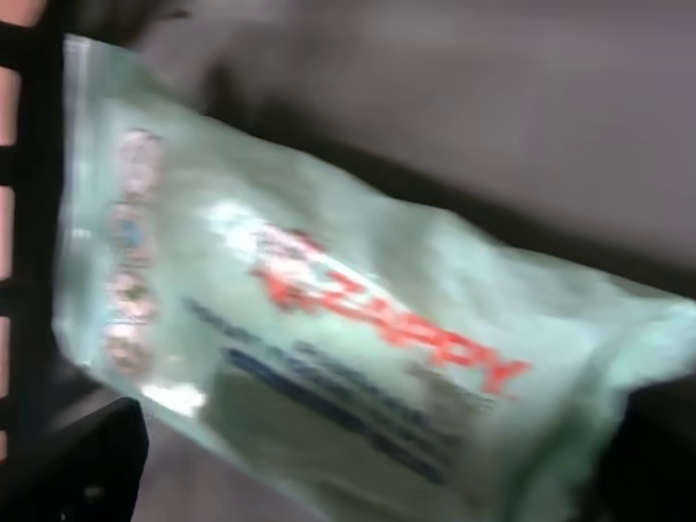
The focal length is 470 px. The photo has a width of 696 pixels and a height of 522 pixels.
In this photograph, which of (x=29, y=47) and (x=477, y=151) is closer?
(x=477, y=151)

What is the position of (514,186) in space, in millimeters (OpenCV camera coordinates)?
(33, -15, 92)

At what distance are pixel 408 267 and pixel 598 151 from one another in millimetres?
43

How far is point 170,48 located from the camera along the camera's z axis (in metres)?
0.12

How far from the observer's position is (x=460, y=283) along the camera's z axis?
0.248 feet

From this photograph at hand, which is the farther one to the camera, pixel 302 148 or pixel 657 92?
pixel 302 148

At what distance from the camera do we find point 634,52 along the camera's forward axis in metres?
0.08

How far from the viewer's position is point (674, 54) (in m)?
0.08

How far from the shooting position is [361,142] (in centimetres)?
10.3

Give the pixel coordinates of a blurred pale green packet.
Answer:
(331, 334)

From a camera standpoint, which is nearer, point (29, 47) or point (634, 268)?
point (634, 268)

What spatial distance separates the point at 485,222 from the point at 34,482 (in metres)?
0.09

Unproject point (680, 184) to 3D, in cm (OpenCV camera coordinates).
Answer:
(5.9, -1.4, 8.1)

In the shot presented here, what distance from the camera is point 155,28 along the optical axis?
118 mm

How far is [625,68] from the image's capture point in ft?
0.27

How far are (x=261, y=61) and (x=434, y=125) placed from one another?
0.143 ft

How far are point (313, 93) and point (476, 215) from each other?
0.04 meters

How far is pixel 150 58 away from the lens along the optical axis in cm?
12.1
